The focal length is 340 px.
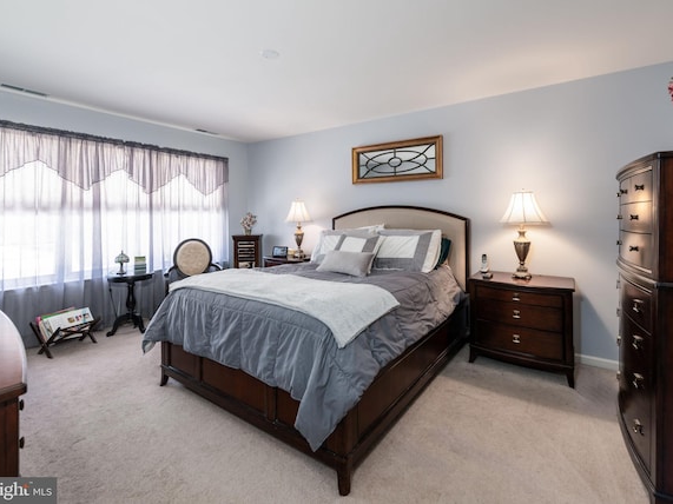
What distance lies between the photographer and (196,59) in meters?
2.65

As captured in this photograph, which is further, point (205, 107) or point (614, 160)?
point (205, 107)

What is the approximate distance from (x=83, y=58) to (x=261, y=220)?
306 centimetres

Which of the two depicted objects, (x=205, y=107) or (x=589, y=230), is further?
(x=205, y=107)

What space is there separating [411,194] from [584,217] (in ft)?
5.44

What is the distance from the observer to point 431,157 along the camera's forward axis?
3.65m

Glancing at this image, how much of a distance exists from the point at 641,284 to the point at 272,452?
210 cm

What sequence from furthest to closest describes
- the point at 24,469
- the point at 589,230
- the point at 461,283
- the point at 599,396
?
the point at 461,283 > the point at 589,230 > the point at 599,396 > the point at 24,469

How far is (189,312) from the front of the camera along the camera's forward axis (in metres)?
2.44

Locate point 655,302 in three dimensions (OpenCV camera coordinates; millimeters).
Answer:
(1412, 222, 1430)

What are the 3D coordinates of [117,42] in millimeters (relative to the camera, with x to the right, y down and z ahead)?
(-1507, -1445, 2424)

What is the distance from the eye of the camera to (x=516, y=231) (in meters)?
3.19

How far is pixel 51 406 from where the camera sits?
2.41 meters

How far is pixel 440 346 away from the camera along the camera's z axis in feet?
9.16

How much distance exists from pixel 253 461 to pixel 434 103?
348 centimetres

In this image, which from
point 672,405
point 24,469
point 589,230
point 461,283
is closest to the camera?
point 672,405

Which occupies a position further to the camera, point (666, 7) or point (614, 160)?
point (614, 160)

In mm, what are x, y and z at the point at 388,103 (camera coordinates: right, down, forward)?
(553, -1562, 3538)

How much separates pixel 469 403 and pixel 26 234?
4.39m

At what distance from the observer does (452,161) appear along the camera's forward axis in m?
3.52

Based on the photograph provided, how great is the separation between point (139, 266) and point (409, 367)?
11.1 ft

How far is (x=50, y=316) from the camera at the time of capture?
343 cm

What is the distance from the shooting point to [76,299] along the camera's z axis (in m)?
3.88
